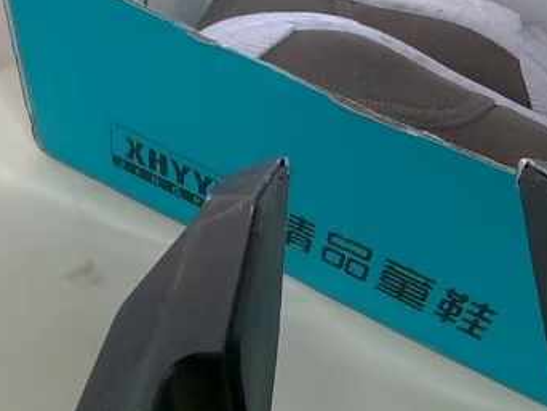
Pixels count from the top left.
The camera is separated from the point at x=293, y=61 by 21.0 centimeters.
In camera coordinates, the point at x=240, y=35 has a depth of 21.3 centimeters.
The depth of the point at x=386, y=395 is 20.2 centimeters.
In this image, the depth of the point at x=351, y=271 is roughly 20.7 centimeters.
